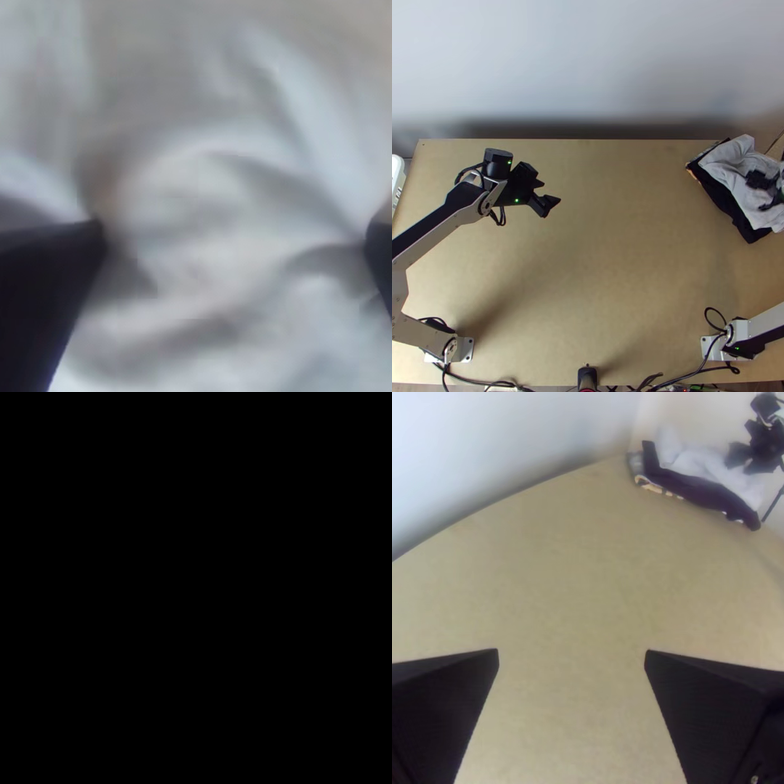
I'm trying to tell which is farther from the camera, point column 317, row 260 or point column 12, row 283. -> point column 317, row 260
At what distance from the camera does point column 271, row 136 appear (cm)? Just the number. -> 11.3
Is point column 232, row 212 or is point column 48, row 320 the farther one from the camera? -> point column 232, row 212
